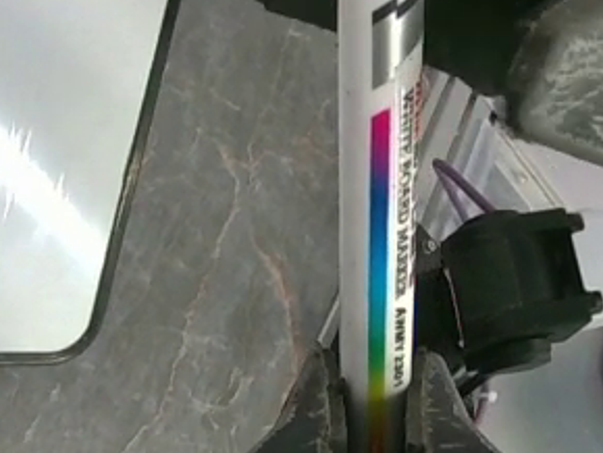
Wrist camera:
- Camera distance of the surface at <531, 59>?
- 3.5 inches
- How much more distant from the viewpoint is the surface at <448, 84> than the surface at <497, 262>?
- 11.2 inches
- i need the depth for the surface at <173, 175>
- 18.4 inches
- Please report the distance between the lens and the surface at <63, 341>.
- 13.7 inches
- Which of the two, the surface at <107, 77> or the surface at <300, 123>, is further from the camera?
- the surface at <300, 123>
- distance the surface at <531, 59> and the surface at <497, 262>
- 14.2 inches
